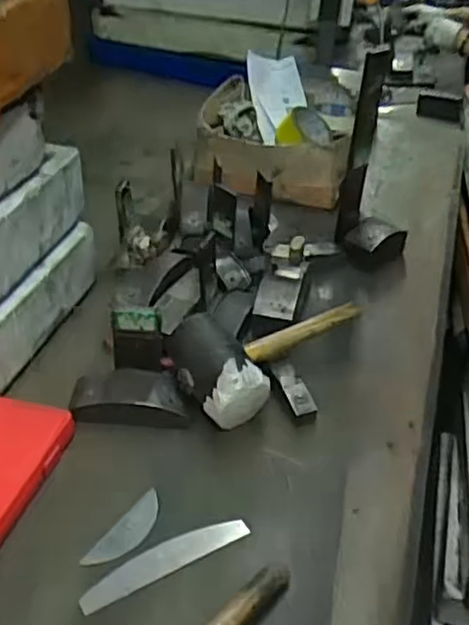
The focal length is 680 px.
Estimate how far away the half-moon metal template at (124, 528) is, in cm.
62.0
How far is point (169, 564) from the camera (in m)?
0.596
